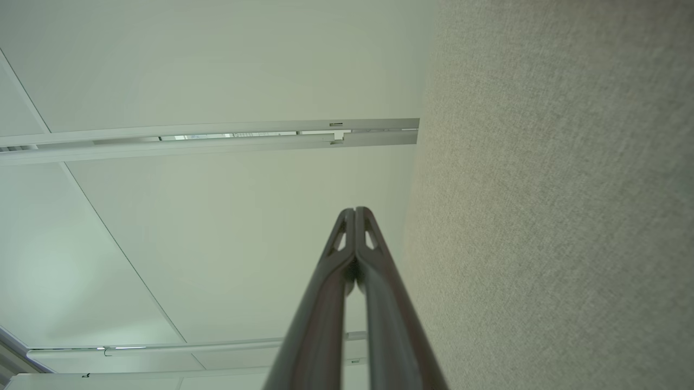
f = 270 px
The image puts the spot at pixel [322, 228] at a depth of 784 mm.
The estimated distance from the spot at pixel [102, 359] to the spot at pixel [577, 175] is 1655 mm.
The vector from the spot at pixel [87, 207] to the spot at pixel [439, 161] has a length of 907 mm.
